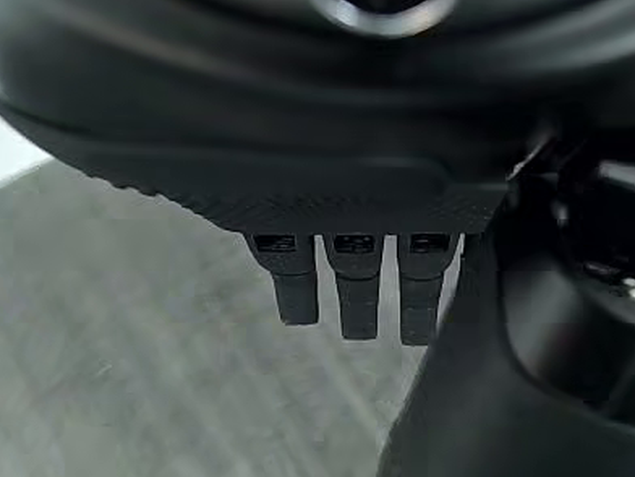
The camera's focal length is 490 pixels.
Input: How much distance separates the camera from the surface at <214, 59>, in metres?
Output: 0.051
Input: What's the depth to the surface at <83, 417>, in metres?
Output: 0.565
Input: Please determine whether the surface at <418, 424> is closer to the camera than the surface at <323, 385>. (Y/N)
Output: Y
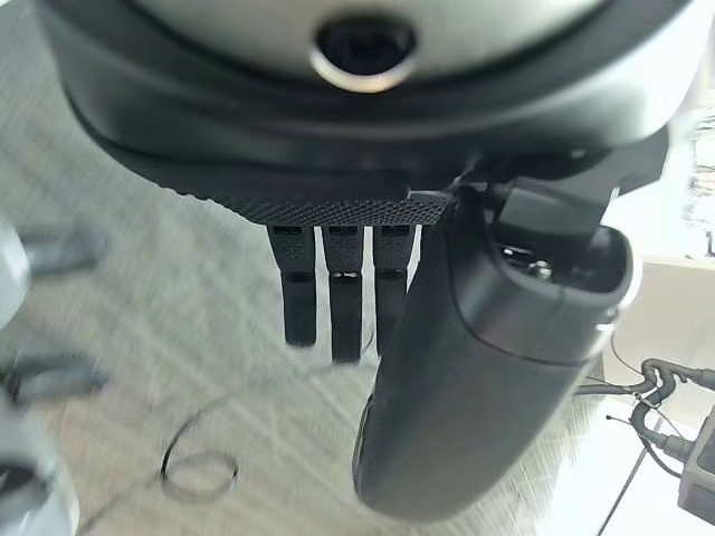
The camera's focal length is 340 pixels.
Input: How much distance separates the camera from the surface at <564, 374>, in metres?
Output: 0.053
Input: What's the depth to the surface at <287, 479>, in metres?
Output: 0.892
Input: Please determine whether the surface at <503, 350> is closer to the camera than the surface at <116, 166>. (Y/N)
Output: Y
